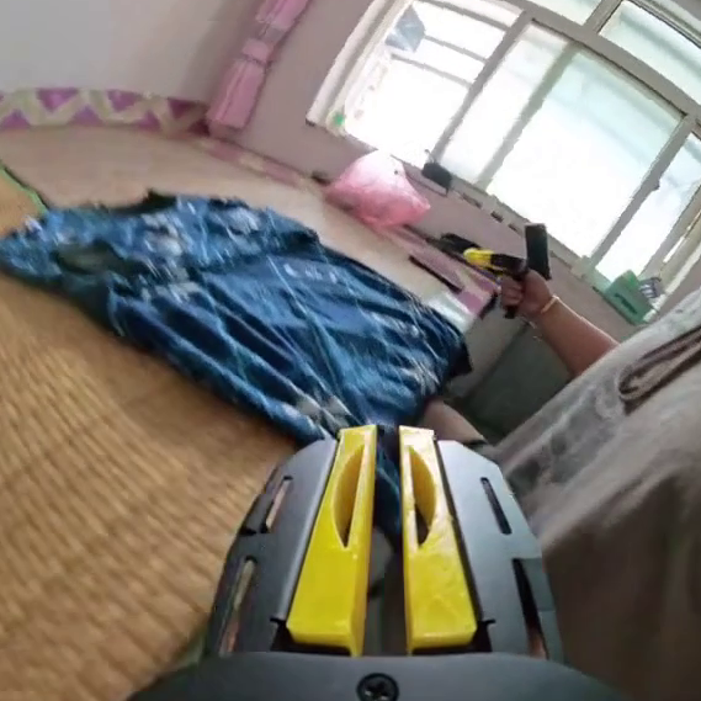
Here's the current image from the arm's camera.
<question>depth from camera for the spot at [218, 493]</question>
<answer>25 centimeters</answer>
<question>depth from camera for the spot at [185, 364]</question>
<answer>33 centimeters</answer>
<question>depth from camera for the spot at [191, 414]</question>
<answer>30 centimeters</answer>
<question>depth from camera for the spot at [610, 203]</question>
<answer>163 centimeters</answer>
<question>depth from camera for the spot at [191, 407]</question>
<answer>31 centimeters</answer>
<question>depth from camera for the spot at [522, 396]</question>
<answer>189 centimeters</answer>
